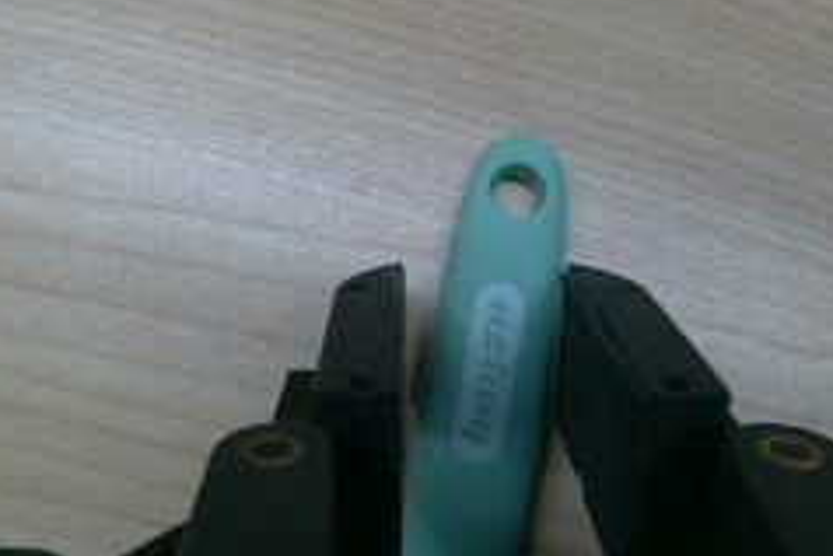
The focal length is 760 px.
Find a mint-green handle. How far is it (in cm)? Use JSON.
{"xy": [477, 438], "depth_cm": 9.1}
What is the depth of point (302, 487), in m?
0.064
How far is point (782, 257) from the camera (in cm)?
11.4
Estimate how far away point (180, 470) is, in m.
0.114
